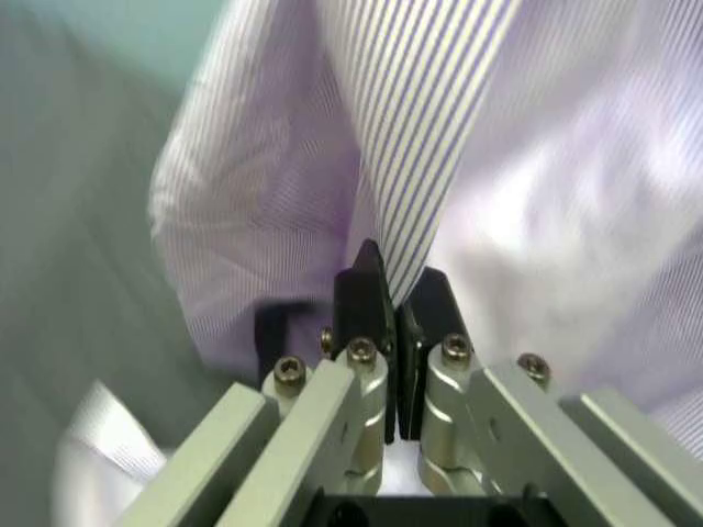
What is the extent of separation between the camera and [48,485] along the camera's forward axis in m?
0.24

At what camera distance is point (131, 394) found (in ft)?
0.98

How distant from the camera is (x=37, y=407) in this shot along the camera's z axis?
0.27 metres

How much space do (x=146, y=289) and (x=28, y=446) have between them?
128mm

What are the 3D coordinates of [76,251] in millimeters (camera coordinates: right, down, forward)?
(-271, -10, 352)

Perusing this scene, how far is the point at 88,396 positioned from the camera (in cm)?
28.5

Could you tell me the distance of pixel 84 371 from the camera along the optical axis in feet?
0.96

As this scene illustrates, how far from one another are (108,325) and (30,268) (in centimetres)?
8.4

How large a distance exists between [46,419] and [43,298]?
0.09 meters

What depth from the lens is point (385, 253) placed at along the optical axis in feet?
0.41

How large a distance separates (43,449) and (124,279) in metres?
0.13

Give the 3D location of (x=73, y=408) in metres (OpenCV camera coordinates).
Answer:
(-0.215, 0.084, 0.275)

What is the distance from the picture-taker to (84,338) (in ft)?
1.01

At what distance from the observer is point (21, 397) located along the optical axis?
266 millimetres

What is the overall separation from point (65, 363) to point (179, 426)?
0.10m

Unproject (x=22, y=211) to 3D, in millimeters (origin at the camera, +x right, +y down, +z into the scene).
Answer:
(-328, -41, 355)

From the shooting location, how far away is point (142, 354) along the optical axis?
0.32 metres
